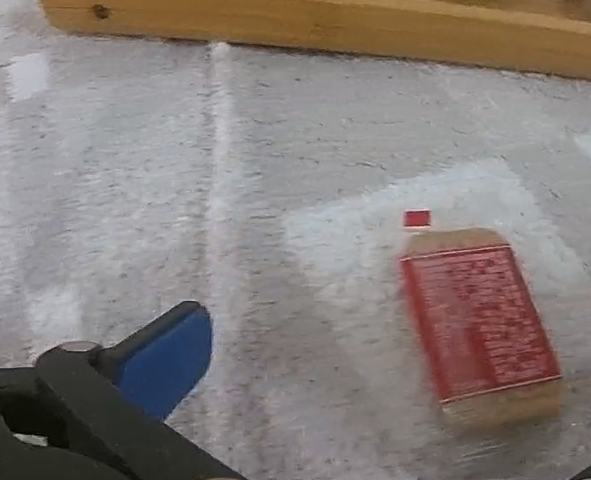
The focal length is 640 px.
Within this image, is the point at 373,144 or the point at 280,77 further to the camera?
the point at 280,77

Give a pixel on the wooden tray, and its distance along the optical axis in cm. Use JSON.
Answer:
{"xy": [417, 33], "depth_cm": 24.8}

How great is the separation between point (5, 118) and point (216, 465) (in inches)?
8.00

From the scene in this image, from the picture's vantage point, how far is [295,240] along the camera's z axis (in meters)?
0.202

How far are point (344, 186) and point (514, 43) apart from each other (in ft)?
0.335

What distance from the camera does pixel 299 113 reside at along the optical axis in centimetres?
23.8

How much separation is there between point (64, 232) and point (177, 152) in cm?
5.0

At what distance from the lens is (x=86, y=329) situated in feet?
0.598

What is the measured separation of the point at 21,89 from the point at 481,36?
19.1cm

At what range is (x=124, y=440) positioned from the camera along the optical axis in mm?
77

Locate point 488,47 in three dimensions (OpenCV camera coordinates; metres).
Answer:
(0.079, -0.080, 0.251)

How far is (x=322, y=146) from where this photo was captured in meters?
0.228

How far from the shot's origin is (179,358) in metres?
0.134

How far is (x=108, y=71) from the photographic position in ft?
0.817

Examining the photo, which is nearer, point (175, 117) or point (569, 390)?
point (569, 390)

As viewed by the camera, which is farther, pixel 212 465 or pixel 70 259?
pixel 70 259

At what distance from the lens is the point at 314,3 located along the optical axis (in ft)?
0.785

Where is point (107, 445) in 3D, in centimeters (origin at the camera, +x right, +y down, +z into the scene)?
(-2.4, 2.6, 7.6)

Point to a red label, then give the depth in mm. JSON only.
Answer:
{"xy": [482, 329], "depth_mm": 173}
